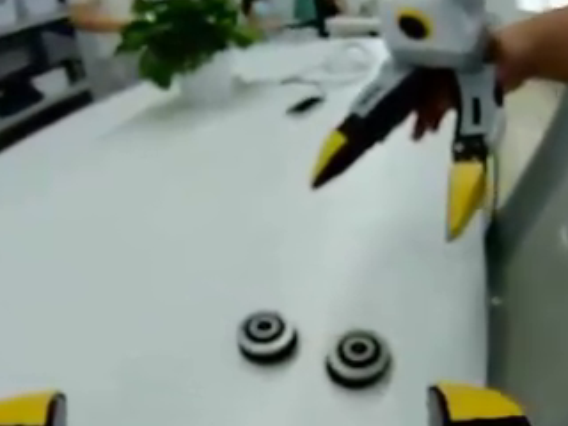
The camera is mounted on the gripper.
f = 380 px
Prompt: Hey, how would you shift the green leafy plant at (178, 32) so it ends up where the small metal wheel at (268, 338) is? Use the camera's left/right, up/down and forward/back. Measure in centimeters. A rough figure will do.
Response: 16 centimetres right, 51 centimetres down, 52 centimetres back

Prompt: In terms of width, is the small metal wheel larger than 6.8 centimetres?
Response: no

